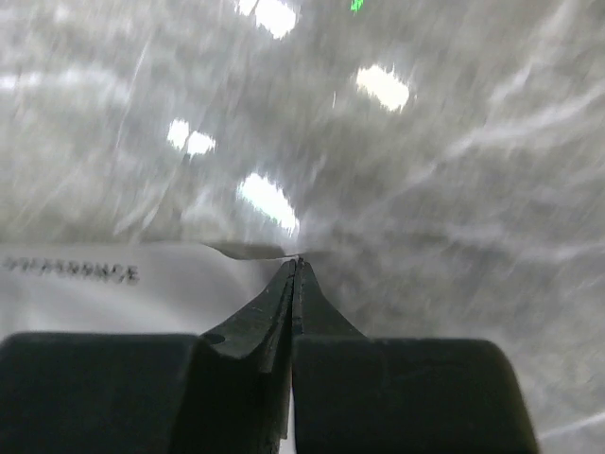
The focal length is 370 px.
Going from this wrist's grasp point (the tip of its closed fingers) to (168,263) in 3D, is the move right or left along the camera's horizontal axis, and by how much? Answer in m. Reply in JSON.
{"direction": "left", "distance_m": 0.059}

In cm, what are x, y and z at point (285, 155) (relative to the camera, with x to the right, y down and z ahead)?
(-1.0, -2.7, 14.5)

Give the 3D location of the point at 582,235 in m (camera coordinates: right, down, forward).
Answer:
(0.090, 0.003, 0.121)

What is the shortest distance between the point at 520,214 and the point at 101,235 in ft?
0.596

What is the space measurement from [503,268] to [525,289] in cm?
1.1

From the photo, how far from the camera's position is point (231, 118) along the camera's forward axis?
0.149 meters

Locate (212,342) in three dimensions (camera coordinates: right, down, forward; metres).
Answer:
(-0.019, 0.023, 0.073)

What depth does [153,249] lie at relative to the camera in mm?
172

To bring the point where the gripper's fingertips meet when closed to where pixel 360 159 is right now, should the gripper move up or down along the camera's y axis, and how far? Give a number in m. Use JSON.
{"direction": "up", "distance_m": 0.043}

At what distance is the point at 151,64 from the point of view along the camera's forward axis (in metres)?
0.154

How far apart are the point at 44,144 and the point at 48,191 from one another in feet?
0.076

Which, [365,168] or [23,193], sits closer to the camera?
[365,168]

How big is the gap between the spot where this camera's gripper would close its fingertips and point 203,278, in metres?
0.045

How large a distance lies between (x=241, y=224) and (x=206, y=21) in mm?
81

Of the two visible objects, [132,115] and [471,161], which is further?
[132,115]

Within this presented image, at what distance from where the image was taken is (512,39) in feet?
0.380

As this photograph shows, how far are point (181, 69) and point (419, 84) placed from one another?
0.309ft

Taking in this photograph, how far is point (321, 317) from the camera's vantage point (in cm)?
9.0

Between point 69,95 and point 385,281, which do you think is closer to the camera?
point 385,281

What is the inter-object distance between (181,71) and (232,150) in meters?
0.039

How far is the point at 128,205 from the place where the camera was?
17.2 cm

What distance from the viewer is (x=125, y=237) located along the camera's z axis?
0.176m

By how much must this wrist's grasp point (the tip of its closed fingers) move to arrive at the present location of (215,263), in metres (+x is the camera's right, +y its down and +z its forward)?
(-0.036, -0.002, 0.014)

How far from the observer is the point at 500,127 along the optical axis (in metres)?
0.122

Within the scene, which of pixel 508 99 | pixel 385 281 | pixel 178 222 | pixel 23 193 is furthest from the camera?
pixel 23 193

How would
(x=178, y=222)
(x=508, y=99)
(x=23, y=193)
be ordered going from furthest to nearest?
(x=23, y=193) > (x=178, y=222) > (x=508, y=99)

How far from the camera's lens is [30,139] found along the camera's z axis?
0.182 m
